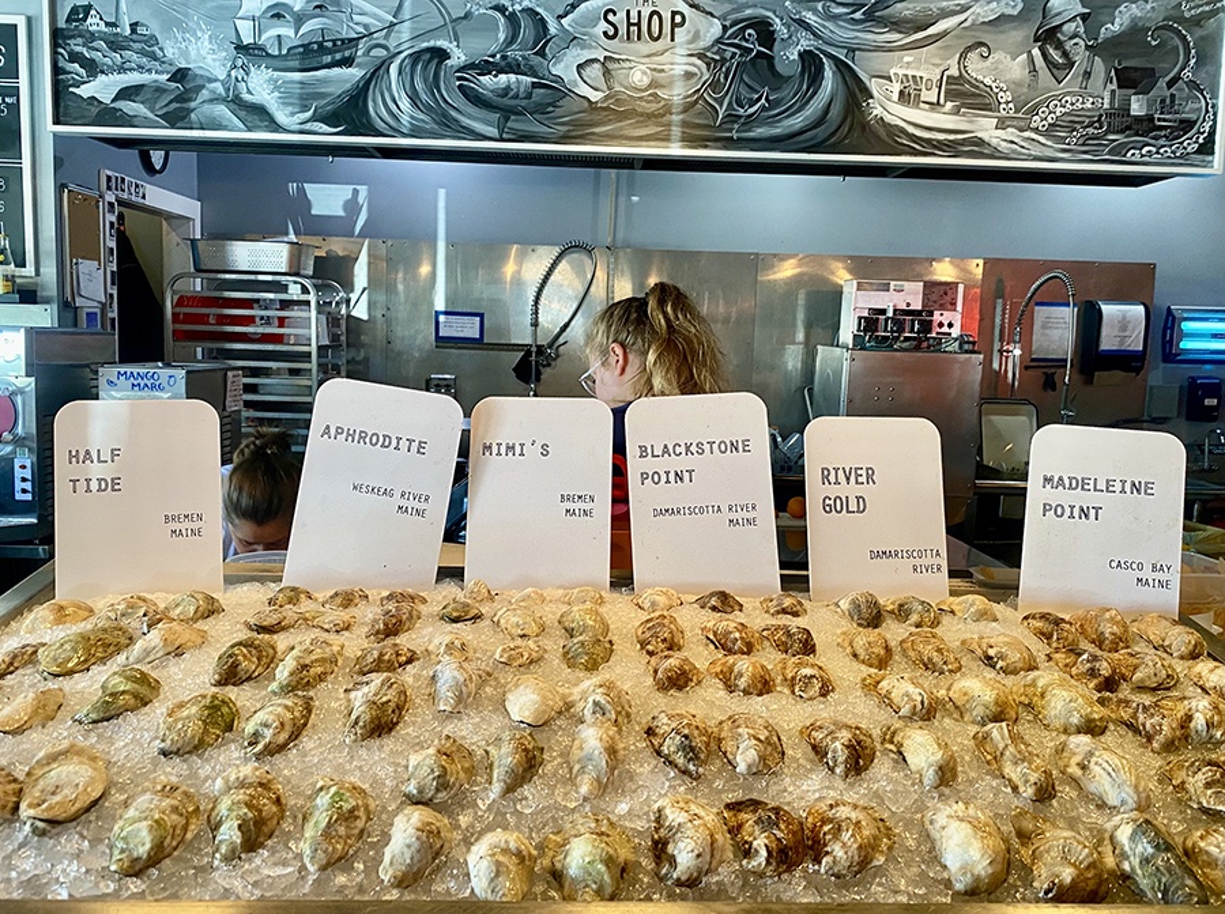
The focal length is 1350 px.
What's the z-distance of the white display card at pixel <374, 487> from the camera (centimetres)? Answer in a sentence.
The depth of the white display card at pixel <374, 487> is 192.3 centimetres.
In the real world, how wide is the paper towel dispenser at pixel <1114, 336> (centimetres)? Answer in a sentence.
The width of the paper towel dispenser at pixel <1114, 336> is 26.4 centimetres.
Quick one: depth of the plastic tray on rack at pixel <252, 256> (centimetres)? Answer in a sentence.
The estimated depth of the plastic tray on rack at pixel <252, 256> from the camera is 445.2 centimetres.
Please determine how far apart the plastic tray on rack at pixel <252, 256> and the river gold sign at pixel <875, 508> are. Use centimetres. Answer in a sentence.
The estimated distance from the river gold sign at pixel <875, 508> to the plastic tray on rack at pixel <252, 256> is 304.3 centimetres.
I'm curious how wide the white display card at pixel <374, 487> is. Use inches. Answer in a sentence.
The white display card at pixel <374, 487> measures 8.3 inches across.
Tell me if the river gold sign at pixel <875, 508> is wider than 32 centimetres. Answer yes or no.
no
